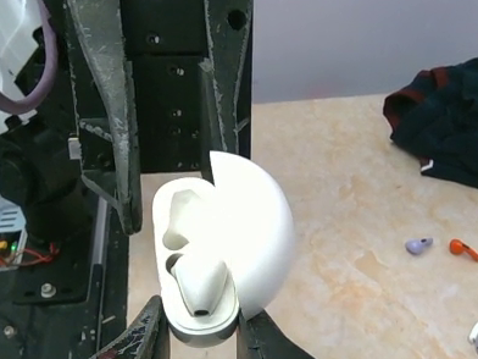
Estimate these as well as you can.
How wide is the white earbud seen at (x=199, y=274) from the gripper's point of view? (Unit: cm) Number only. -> 1.3
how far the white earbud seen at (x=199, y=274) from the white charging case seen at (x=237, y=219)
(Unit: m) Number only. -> 0.018
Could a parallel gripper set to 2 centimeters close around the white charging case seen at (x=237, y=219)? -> No
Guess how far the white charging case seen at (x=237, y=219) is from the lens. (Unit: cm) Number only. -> 12.9
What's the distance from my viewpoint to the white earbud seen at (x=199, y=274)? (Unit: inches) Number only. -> 4.9
